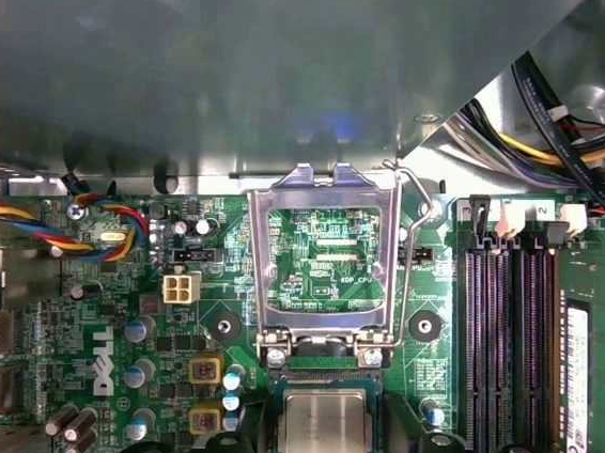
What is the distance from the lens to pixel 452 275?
0.520ft

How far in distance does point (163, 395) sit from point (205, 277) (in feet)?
0.156

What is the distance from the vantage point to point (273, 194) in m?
0.135

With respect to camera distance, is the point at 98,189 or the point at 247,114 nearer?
the point at 247,114

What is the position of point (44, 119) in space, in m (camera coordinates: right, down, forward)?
(-0.056, -0.023, 0.092)

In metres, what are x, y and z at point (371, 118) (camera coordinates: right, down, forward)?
(0.015, -0.024, 0.093)

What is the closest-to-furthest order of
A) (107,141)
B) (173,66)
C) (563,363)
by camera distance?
(173,66) → (107,141) → (563,363)

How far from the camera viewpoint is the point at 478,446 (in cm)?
15.3

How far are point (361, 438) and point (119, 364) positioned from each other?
0.311 ft

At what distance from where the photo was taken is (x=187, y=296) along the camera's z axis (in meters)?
0.151

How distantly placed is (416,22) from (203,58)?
3.0cm

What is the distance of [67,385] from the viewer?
0.517ft

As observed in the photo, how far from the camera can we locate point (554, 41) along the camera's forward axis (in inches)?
6.77

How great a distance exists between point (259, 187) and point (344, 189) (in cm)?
4.5

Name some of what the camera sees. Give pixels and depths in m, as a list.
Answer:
- small flat square silvery-grey cpu (324, 433): 0.150 m
- green motherboard (122, 332): 0.159 m

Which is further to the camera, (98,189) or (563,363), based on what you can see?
(98,189)

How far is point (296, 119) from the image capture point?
0.094 meters

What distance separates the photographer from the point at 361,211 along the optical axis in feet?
0.524
